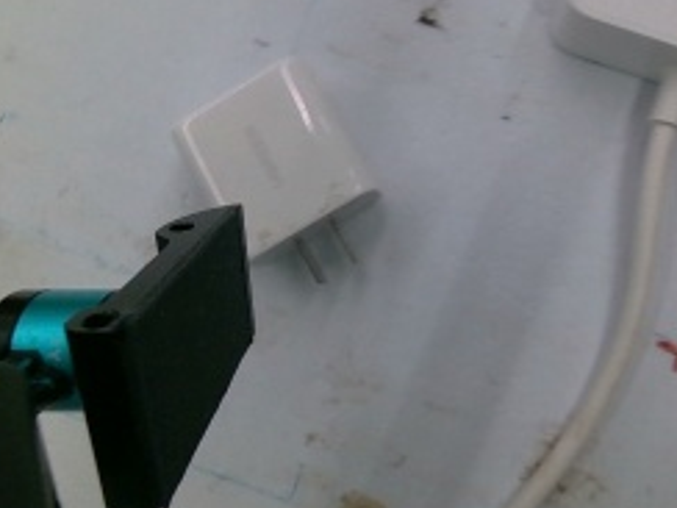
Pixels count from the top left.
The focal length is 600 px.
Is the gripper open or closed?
It can't be told from this view, since only one side of the gripper is clearly visible.

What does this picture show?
A white plug-in charger lies on a pale, marked surface beside a black gripper part.

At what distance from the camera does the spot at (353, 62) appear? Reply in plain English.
The camera is 20.5 cm from the spot at (353, 62).

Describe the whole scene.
A white, blocky charger with two metal prongs rests on a pale surface with smudges and stray marks. A black gripper part with a shiny teal piece reaches in from the lower left. On the right, a thick white cable runs down from a white object that is cut off by the edge of the photo.

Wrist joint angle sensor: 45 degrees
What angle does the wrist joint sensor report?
45 degrees

